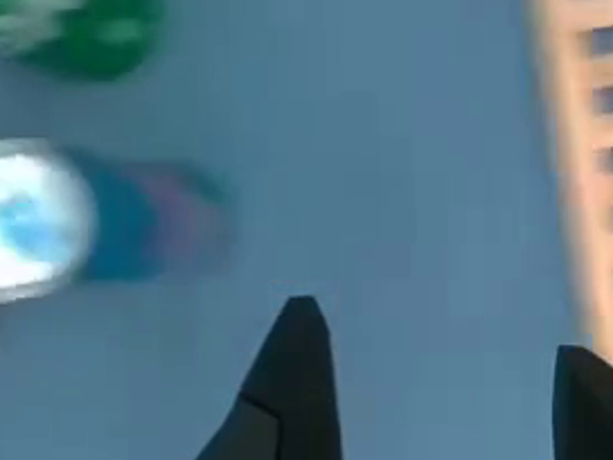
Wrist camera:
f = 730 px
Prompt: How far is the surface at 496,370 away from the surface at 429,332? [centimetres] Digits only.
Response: 3.7

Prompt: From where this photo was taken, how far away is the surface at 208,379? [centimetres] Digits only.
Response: 37.5

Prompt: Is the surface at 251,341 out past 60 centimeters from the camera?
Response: no

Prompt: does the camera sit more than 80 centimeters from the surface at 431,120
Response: no

